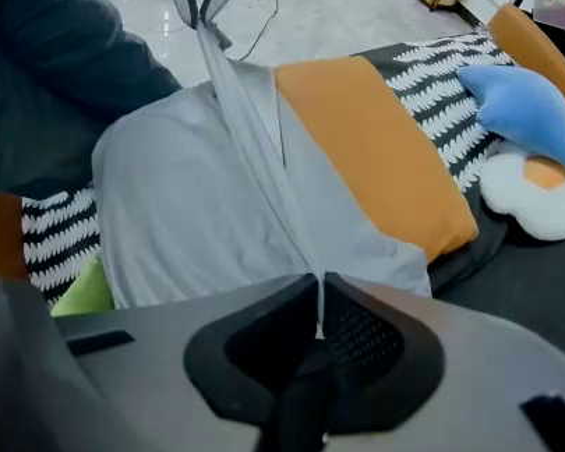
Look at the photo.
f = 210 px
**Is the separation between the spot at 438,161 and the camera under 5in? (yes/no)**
no

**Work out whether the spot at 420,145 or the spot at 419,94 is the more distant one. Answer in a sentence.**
The spot at 419,94 is further.

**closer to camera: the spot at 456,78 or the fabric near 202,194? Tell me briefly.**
Should be the fabric near 202,194.

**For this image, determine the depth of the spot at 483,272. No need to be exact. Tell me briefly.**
Depth: 11in.

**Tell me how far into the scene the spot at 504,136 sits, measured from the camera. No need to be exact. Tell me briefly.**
10in from the camera.

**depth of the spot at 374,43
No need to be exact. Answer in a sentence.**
The camera is 30in from the spot at 374,43.

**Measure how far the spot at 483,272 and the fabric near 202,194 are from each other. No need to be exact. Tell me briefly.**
Just about 18in.

